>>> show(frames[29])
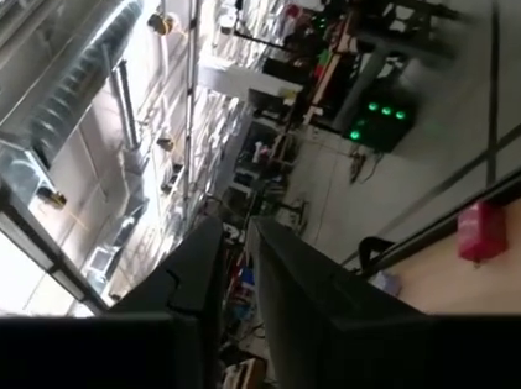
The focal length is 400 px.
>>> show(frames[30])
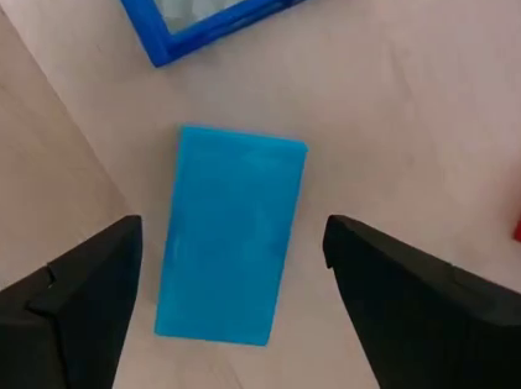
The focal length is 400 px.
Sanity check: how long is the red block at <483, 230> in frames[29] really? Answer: Around 6.9 cm
